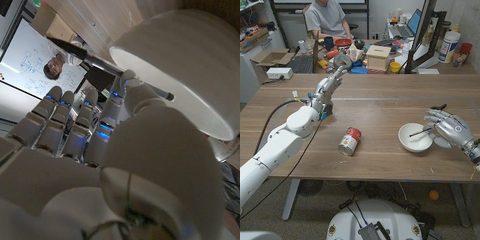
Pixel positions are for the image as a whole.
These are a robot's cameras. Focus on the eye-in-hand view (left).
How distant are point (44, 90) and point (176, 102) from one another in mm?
2348

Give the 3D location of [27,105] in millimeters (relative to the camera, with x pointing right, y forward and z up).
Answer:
(-1597, 2325, 231)

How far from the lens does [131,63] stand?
0.621 ft

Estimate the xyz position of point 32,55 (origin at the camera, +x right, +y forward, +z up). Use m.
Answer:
(-1.154, 1.793, 0.786)

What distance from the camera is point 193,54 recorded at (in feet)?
0.339

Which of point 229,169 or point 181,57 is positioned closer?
point 181,57

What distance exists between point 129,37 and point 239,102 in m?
0.088

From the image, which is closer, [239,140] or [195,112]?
[195,112]

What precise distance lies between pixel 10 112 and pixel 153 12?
9.031 feet

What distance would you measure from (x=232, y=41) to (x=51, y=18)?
2.276 ft

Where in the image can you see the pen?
(163,93)

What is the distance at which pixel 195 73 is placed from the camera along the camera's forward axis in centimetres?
10.1

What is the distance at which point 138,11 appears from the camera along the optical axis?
198 millimetres

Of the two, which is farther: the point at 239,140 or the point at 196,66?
the point at 239,140

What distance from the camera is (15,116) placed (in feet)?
7.500

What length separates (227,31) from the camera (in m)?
0.119

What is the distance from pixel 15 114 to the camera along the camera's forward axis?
226.7cm

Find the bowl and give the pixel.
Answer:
[187, 73]

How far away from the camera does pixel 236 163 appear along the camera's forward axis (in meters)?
0.675
